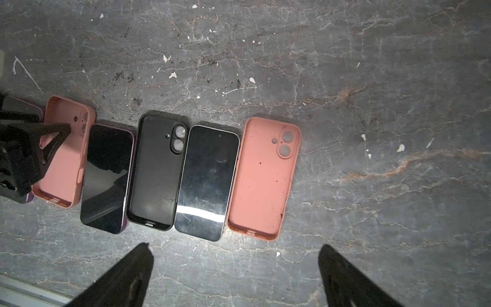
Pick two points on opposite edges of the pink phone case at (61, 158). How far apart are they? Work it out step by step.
True size ≈ 15.2 cm
Opposite edges: (53, 203), (73, 100)
Apparent size = √((73 - 53)² + (203 - 100)²) = 105 px
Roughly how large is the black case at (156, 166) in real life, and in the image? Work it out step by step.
True size ≈ 15.3 cm
Opposite edges: (147, 226), (165, 117)
Apparent size = √((165 - 147)² + (226 - 117)²) = 110 px
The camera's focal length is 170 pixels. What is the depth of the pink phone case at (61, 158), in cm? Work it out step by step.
Distance = focal length × true size / apparent size = 170 × 15.2 / 105 = 24.6 cm
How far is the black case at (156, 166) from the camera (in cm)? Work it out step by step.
Distance = focal length × true size / apparent size = 170 × 15.3 / 110 = 23.6 cm
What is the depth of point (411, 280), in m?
0.231
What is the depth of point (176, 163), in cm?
24.8
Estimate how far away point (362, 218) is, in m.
0.231
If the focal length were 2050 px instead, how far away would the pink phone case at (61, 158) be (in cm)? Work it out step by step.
Distance = focal length × true size / apparent size = 2050 × 15.2 / 105 = 296.8 cm
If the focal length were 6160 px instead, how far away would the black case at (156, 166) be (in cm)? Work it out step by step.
Distance = focal length × true size / apparent size = 6160 × 15.3 / 110 = 856.8 cm
